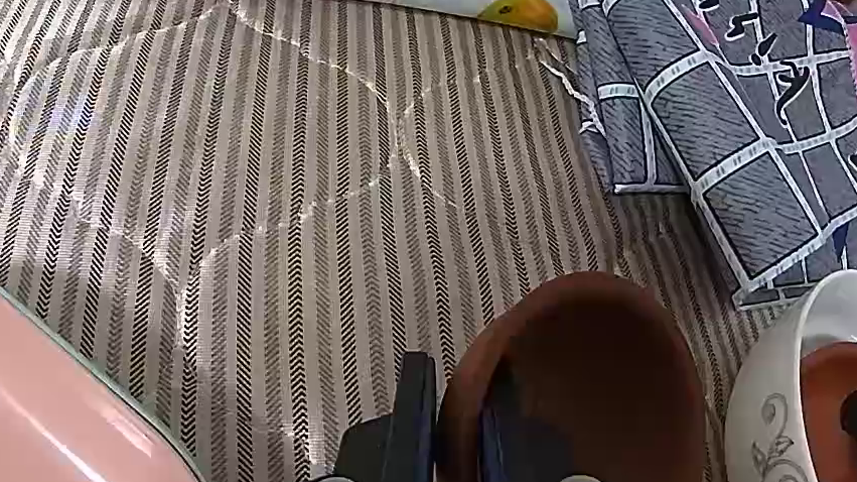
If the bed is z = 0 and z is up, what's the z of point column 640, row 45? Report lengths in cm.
Relative to the bed, the height of point column 640, row 45 is 5.1 cm.
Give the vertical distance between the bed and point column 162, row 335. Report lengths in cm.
Point column 162, row 335 is 0.0 cm above the bed.
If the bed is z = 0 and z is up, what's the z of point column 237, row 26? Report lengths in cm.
Relative to the bed, the height of point column 237, row 26 is 0.0 cm.
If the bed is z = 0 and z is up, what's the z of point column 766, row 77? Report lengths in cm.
Measured up from the bed, point column 766, row 77 is at 4.5 cm.
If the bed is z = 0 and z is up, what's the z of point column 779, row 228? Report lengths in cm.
Measured up from the bed, point column 779, row 228 is at 5.2 cm.
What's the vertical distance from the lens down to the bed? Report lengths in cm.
The camera is 17.6 cm above the bed.
